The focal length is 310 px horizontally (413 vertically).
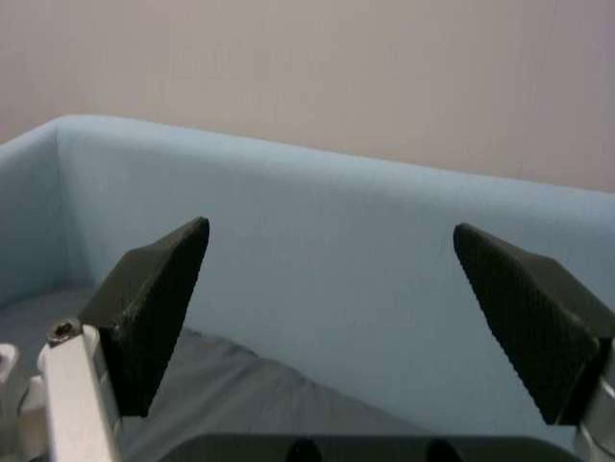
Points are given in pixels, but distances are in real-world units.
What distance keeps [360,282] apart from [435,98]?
1.076 ft

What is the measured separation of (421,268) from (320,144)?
0.318 metres

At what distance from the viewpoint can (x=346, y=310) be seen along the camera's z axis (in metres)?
0.665

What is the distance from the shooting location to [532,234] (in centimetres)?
52.7

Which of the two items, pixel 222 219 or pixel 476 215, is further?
pixel 222 219

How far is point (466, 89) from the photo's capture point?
62.8 centimetres

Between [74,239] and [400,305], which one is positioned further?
[74,239]

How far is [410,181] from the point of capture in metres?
0.591

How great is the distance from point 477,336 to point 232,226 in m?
0.536

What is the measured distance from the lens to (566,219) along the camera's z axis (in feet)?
1.702

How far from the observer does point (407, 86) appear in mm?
660

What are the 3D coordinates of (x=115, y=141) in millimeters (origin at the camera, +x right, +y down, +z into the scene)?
(-486, -176, 797)

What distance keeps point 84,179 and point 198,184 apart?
0.393 metres

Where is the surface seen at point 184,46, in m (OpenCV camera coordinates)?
(-0.314, -0.361, 0.806)

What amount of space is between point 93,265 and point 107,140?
29.6 cm

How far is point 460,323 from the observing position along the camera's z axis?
0.588 metres

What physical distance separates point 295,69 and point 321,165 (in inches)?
8.09

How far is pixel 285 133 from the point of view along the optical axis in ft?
2.521

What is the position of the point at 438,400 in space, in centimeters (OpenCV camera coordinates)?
(27.4, 25.8, 63.2)

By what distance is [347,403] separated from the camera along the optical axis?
619 millimetres
